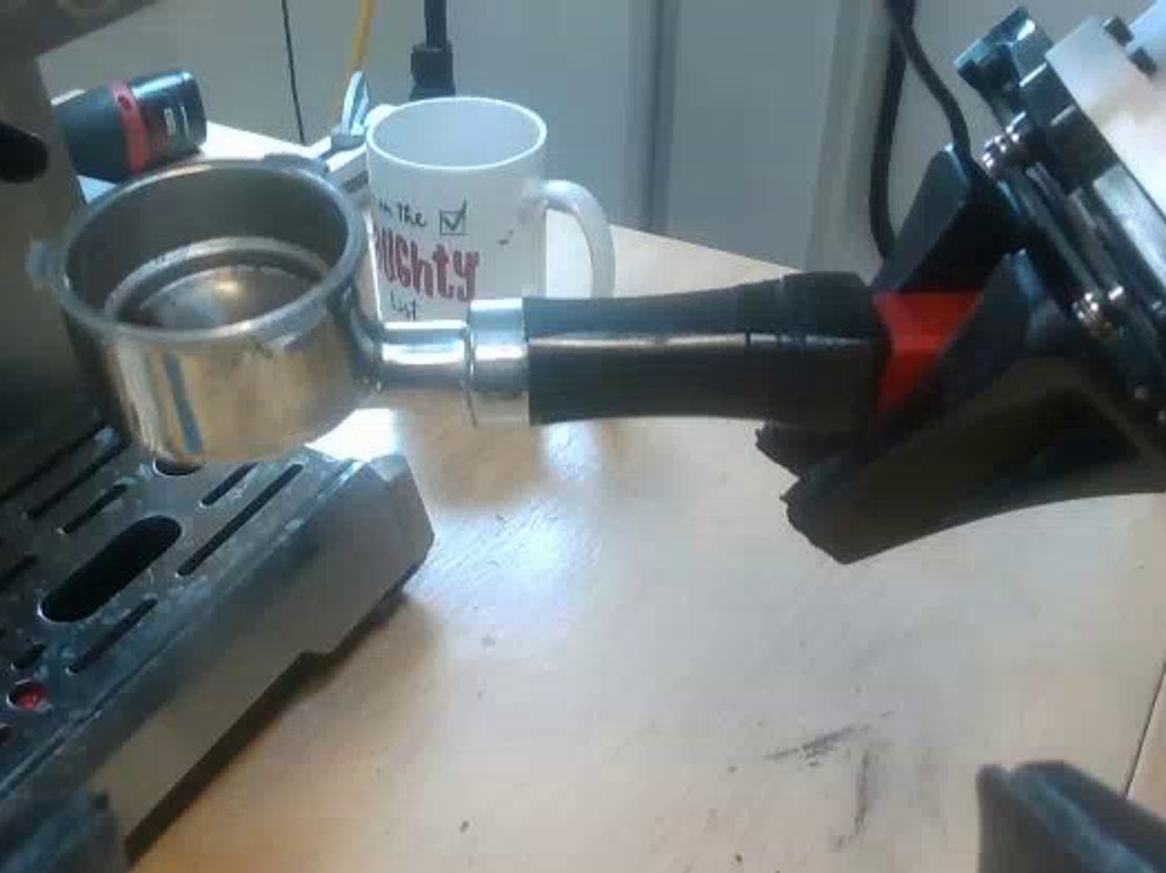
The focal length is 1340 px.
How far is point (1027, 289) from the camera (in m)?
0.242
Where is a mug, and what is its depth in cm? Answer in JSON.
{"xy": [463, 212], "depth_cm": 58.2}
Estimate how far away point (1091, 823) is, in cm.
10.1
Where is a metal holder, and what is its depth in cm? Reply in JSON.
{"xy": [229, 389], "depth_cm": 26.2}
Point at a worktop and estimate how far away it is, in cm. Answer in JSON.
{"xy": [674, 711], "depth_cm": 46.1}
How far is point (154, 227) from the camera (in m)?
0.296
